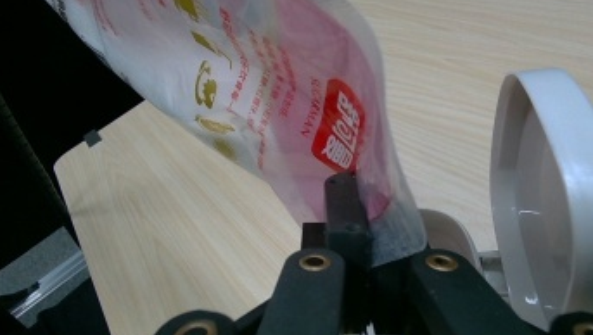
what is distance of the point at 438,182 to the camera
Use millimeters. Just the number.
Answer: 304
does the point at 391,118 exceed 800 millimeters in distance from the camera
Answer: no
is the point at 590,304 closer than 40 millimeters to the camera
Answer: no
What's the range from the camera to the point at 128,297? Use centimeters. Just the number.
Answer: 34
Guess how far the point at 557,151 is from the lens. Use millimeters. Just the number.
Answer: 77
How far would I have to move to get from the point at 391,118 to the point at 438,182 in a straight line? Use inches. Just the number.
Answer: 4
